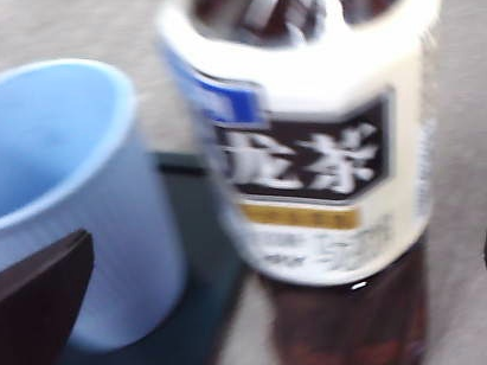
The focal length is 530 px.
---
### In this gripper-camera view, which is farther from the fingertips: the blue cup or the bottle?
the blue cup

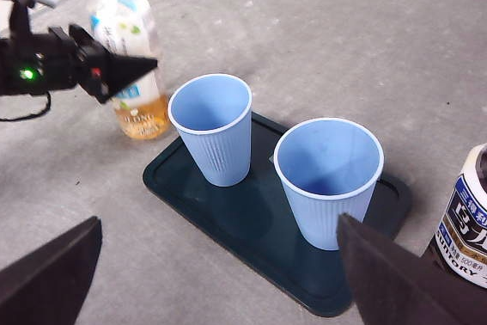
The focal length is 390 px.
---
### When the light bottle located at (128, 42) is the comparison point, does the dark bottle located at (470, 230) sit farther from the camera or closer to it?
closer

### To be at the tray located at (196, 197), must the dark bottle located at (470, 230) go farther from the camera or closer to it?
farther

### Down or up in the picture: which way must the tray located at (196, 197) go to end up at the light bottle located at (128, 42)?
up

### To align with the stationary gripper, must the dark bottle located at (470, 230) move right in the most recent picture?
nope

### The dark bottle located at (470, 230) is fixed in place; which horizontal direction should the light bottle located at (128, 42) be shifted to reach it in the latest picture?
right

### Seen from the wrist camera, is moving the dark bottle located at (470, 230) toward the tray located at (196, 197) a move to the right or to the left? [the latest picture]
left

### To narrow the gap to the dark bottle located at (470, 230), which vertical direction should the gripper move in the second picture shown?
down

